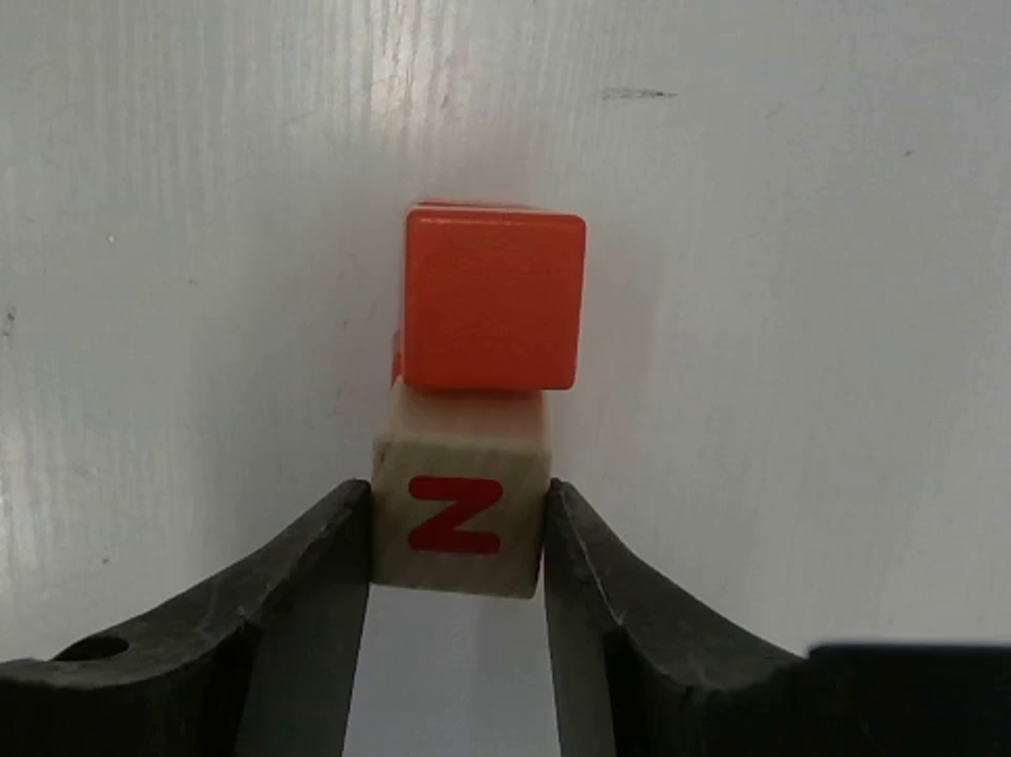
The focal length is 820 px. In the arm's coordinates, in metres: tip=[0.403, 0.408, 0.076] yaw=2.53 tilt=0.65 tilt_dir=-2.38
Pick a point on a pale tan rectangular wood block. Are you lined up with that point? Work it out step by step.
Pale tan rectangular wood block: at (461, 472)
Where the gripper would land if it went straight down: (455, 499)
Offset right in the picture ≈ 0.000 m
Offset up in the picture ≈ 0.009 m
Picture right, in the arm's axes = (cos(yaw), sin(yaw)) = (cos(2.53), sin(2.53)) = (-0.819, 0.574)
Picture up, in the arm's axes = (-sin(yaw), cos(yaw)) = (-0.574, -0.819)
Move = offset right × picture right + offset up × picture up = 0.000 × (-0.819, 0.574) + 0.009 × (-0.574, -0.819) = (-0.005, -0.007) m
Target = tip + move = (0.403, 0.408) + (-0.005, -0.007) = (0.398, 0.401) m
Length of the move = √((-0.005)² + (-0.007)²) = 0.009 m
Lined up (within 0.02 m)? 0.009 < 0.02, so yes
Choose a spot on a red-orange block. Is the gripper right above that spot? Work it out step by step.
Red-orange block: at (495, 276)
Where the gripper would land if it went straight down: (455, 499)
Offset right in the picture ≈ 0.007 m
Offset up in the picture ≈ 0.040 m
Picture right, in the arm's axes = (cos(yaw), sin(yaw)) = (cos(2.53), sin(2.53)) = (-0.819, 0.574)
Picture up, in the arm's axes = (-sin(yaw), cos(yaw)) = (-0.574, -0.819)
Move = offset right × picture right + offset up × picture up = 0.007 × (-0.819, 0.574) + 0.040 × (-0.574, -0.819) = (-0.029, -0.029) m
Target = tip + move = (0.403, 0.408) + (-0.029, -0.029) = (0.374, 0.379) m
Length of the move = √((-0.029)² + (-0.029)²) = 0.041 m
Lined up (within 0.02 m)? 0.041 ≥ 0.02, so no
